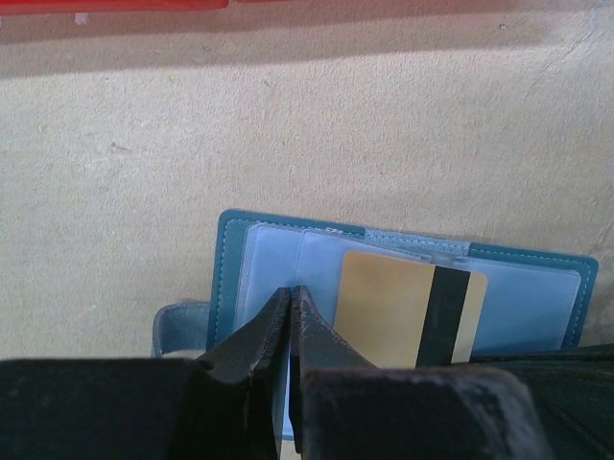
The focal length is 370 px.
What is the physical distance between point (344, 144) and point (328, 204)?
2.4 centimetres

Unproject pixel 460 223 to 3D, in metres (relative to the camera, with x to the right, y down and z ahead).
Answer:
(0.061, -0.004, 0.153)

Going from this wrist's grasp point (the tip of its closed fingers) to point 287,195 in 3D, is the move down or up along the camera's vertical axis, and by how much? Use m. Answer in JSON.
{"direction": "up", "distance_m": 0.040}

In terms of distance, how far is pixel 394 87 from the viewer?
14.0 cm

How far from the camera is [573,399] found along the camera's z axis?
4.51 inches

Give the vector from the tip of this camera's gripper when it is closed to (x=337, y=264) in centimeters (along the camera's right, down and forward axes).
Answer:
(1.8, -1.2, 0.2)

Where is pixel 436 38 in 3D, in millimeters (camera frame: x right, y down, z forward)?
(46, -72, 137)

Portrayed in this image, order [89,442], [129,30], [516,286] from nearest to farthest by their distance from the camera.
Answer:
[89,442] < [129,30] < [516,286]

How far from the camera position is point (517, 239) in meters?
0.15

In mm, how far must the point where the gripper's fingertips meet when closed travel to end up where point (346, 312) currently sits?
24

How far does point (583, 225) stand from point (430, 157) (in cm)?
7.3

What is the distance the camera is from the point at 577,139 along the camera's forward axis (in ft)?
0.48

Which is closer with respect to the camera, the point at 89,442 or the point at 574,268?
the point at 89,442

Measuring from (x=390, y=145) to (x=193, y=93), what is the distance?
0.08m

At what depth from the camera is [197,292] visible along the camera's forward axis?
0.511ft

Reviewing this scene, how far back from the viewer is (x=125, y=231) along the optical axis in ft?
0.49

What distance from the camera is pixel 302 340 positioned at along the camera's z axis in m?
0.09

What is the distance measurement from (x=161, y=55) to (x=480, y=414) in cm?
14.9

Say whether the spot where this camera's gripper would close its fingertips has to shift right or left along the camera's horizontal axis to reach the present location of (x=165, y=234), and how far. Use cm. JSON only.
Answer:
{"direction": "left", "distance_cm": 5.1}

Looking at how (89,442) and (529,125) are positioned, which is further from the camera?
(529,125)

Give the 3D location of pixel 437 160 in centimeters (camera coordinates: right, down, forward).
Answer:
(5.0, -2.9, 14.7)

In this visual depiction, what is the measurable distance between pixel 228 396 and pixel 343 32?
5.20 inches

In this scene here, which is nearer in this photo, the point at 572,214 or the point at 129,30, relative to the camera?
the point at 129,30

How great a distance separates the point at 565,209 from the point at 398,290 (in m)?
0.08

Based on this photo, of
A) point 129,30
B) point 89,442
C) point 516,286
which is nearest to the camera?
point 89,442

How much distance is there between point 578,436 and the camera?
0.11 m

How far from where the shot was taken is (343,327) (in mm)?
153
